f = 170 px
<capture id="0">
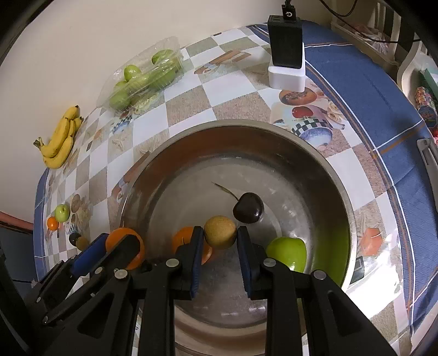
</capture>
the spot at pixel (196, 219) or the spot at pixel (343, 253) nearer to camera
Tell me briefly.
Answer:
The spot at pixel (343, 253) is nearer.
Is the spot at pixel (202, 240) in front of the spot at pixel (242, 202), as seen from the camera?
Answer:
Yes.
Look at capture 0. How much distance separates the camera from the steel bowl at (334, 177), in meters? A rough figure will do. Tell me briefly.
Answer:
It's roughly 0.11 meters from the lens.
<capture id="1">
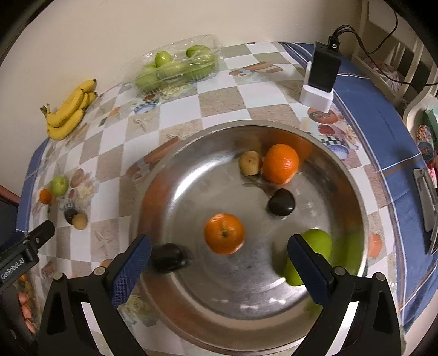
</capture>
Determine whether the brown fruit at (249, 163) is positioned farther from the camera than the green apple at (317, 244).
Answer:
Yes.
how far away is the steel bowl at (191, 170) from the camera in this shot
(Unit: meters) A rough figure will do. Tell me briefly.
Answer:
It's roughly 0.19 meters from the lens.
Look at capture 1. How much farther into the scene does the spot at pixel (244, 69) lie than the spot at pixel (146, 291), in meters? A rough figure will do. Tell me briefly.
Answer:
About 0.13 meters further away.
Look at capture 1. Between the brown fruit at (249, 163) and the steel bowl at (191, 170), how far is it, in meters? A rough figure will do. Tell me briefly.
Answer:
The distance is about 0.07 meters.
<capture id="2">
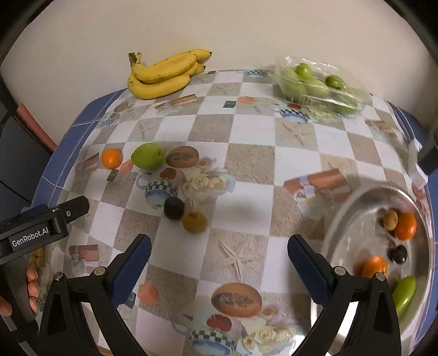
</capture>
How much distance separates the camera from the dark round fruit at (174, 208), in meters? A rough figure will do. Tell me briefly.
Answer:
It's roughly 0.19 meters from the lens.
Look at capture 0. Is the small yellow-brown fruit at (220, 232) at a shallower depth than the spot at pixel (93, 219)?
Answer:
Yes.
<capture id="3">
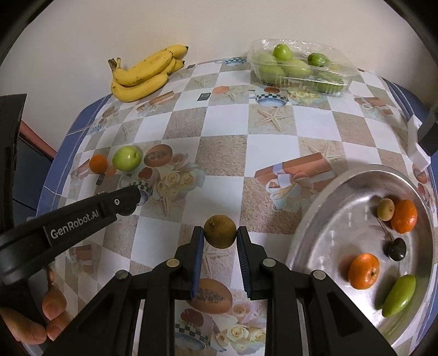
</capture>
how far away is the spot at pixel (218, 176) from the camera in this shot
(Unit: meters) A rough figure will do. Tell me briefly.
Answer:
0.20 meters from the camera.
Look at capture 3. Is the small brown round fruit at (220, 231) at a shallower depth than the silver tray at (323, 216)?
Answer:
Yes.
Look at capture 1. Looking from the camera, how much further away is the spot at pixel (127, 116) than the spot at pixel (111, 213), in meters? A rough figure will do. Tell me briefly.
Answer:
0.06 meters more distance.
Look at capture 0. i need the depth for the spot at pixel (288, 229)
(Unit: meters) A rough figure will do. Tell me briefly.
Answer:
0.14 meters from the camera.
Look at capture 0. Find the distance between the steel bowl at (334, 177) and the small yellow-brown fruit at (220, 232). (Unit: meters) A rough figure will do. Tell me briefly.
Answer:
Straight line: 0.10 meters.
